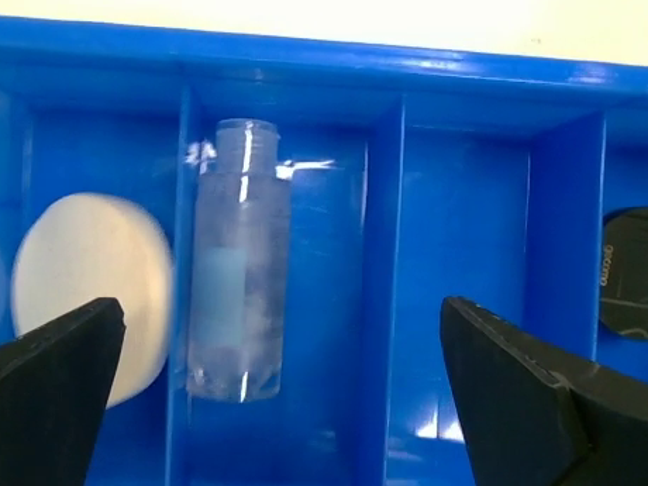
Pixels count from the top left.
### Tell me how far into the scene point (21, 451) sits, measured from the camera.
The depth is 0.096 m.

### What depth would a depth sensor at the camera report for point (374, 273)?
About 0.245 m from the camera.

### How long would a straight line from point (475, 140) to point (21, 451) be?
I get 0.232 m.

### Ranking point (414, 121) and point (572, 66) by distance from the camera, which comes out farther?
Point (414, 121), I'd say.

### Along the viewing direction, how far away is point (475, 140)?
Maybe 0.269 m.

